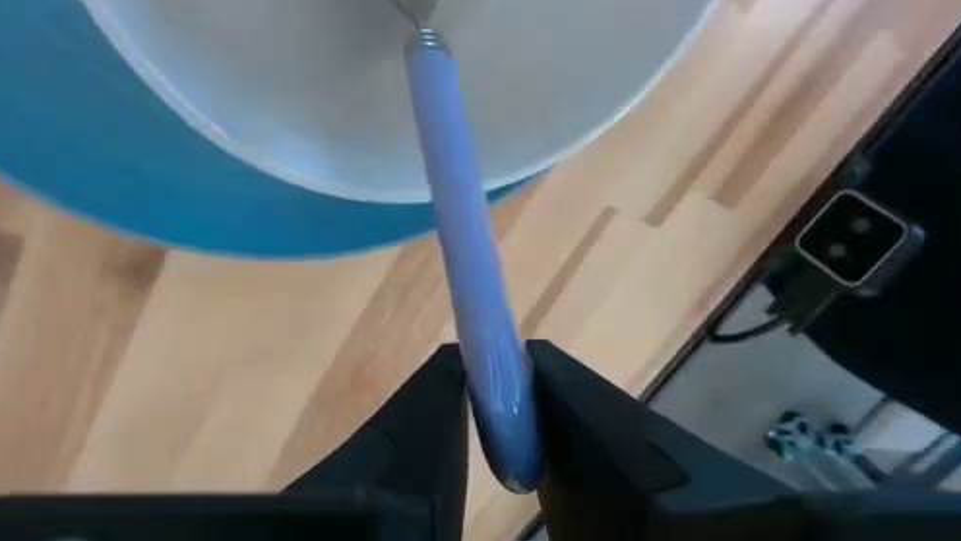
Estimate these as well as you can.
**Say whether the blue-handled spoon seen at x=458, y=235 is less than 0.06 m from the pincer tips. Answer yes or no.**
yes

